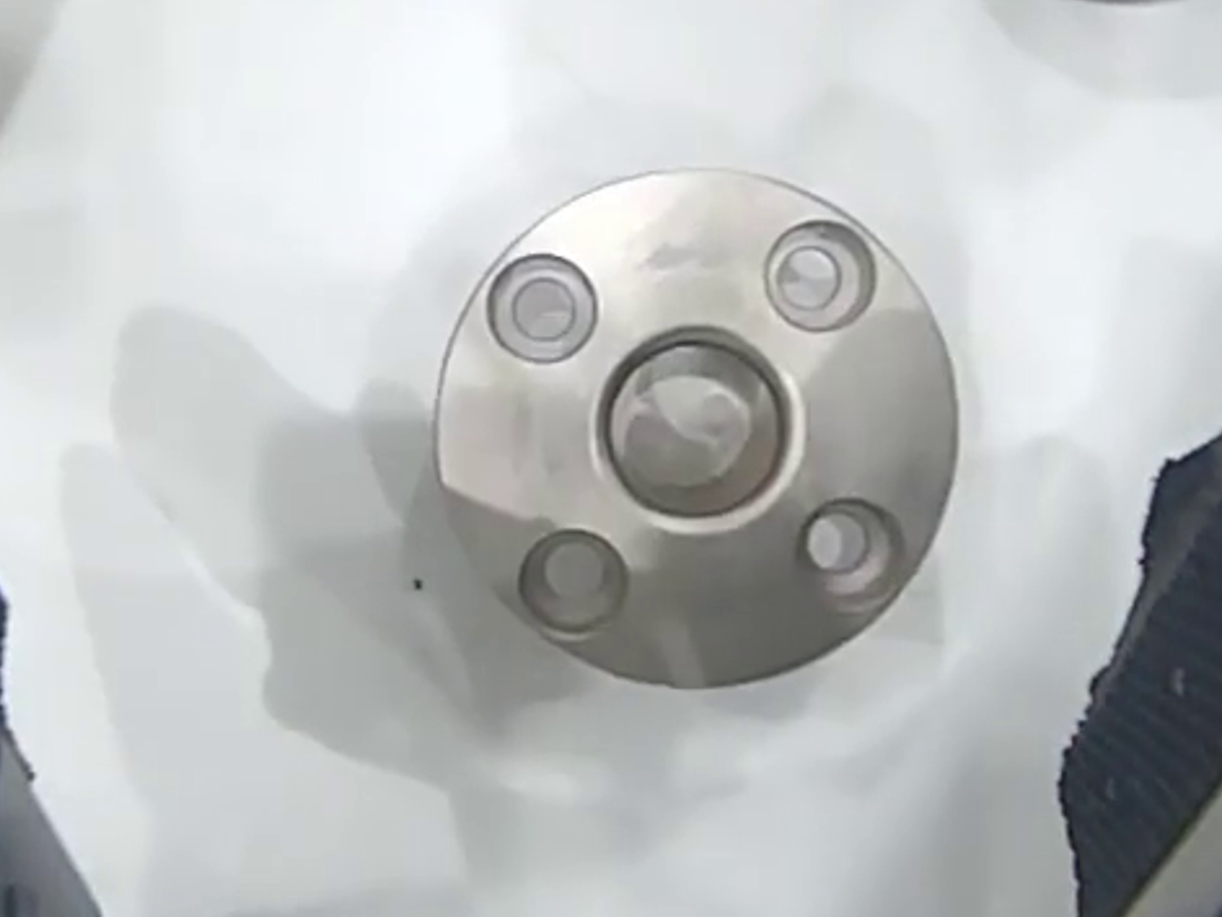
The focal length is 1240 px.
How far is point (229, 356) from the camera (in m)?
0.157
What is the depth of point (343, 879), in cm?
15.8
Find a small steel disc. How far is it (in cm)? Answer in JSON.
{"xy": [697, 428], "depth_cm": 13.1}
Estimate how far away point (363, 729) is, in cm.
15.7
